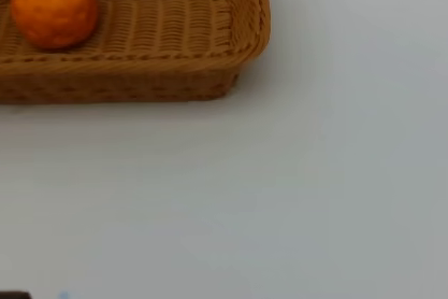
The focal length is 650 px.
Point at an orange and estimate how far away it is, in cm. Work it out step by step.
Location: (54, 10)
Endpoints: (11, 8), (97, 8)
Size in pixels = 97 - 11 = 86 px
Physical size: about 7.3 cm
Distance = focal length * physical size / size in pixels = 650 * 7.3 / 86 = 55.2 cm
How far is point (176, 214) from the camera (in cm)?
47.3
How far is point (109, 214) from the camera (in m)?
0.476
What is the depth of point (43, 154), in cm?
52.0
